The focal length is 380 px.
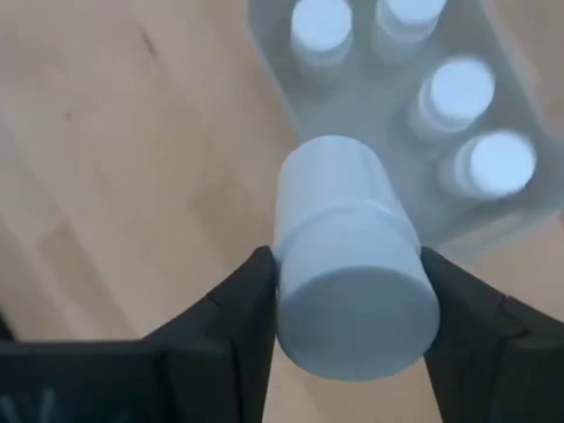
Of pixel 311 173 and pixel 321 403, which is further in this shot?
pixel 321 403

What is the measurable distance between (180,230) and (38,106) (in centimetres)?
15.9

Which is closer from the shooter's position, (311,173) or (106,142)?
(311,173)

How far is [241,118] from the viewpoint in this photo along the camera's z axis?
0.308 metres

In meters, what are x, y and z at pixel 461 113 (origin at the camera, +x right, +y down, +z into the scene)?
(0.108, -0.059, 0.223)

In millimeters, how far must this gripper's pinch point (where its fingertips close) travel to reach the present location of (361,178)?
30

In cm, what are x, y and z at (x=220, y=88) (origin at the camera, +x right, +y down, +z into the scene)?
(-4.9, -9.9, 30.9)

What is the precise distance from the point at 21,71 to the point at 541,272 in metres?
0.454

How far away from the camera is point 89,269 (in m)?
0.326

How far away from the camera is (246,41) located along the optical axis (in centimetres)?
30.5

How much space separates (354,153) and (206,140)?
0.204 m

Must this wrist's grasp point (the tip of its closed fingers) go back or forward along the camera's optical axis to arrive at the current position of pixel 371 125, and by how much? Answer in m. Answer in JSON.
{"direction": "forward", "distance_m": 0.188}

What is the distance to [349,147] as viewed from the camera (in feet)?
0.444

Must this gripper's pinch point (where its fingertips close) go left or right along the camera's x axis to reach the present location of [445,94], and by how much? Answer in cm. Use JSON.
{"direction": "right", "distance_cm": 8.3}

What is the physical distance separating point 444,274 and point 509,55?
27.9cm

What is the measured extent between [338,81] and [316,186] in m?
0.211

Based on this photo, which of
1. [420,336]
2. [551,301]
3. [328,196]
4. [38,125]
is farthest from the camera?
[38,125]

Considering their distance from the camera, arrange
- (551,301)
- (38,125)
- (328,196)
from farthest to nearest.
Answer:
1. (38,125)
2. (551,301)
3. (328,196)

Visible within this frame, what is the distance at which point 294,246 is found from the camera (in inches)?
3.83

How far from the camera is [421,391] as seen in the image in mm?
300

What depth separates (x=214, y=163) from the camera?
0.311m

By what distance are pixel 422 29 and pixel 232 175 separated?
0.172 meters

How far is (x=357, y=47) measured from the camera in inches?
11.63

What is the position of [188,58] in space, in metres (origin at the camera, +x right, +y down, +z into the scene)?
(-0.075, -0.124, 0.310)

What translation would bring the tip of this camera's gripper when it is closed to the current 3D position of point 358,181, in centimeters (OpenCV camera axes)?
(0.7, -2.7, 0.4)

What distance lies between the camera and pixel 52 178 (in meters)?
0.326

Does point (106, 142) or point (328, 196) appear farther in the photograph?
point (106, 142)
